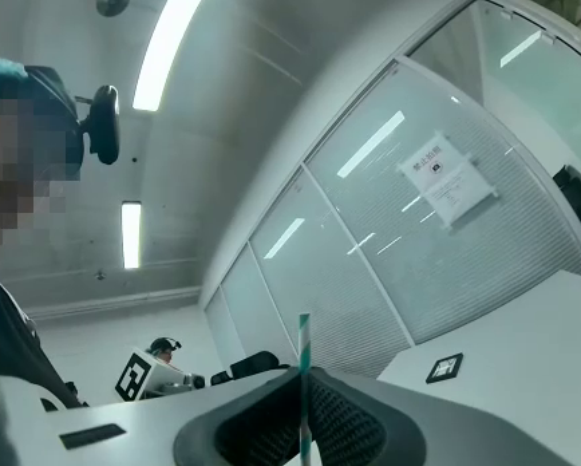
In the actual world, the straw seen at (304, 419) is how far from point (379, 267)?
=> 4.1 ft
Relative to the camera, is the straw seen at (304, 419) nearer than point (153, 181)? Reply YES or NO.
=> YES
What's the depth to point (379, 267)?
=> 3.9 ft
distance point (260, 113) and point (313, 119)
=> 2.9 ft
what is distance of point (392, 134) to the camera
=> 3.8 ft
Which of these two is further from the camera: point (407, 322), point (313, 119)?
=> point (313, 119)
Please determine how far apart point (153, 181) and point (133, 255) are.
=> 3.3 ft
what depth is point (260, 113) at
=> 7.3 ft
